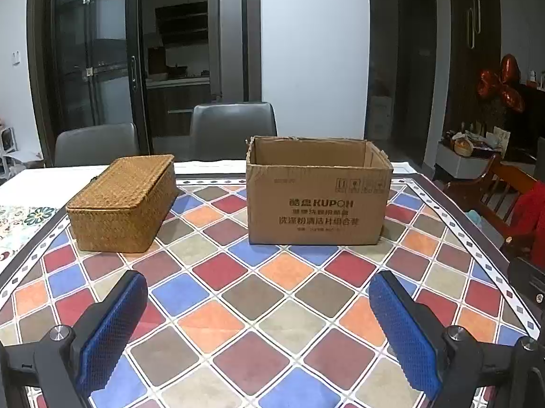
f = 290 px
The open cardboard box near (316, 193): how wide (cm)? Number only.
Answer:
23.0
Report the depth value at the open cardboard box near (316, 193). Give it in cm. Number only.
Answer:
44.5
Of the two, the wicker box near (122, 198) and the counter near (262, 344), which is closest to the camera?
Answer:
counter
